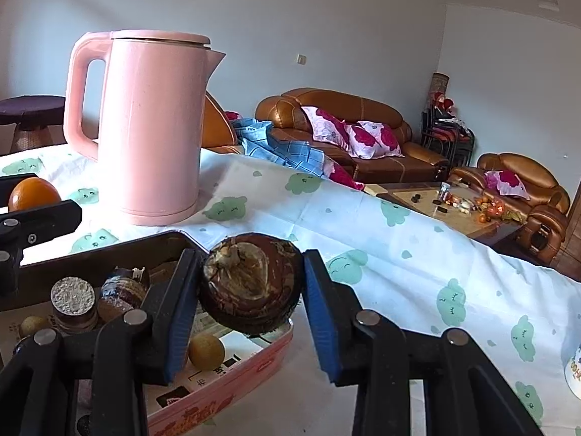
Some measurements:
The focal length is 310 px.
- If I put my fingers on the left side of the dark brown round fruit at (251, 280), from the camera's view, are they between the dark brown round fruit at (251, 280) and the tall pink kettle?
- Yes
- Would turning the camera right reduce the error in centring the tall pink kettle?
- No
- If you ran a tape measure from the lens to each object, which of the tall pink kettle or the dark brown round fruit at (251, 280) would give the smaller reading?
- The dark brown round fruit
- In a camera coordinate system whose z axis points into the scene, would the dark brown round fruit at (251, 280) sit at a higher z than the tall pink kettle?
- No
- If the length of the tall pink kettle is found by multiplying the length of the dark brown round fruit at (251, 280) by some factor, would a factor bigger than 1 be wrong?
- No
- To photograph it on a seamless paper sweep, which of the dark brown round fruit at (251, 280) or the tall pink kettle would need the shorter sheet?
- The dark brown round fruit
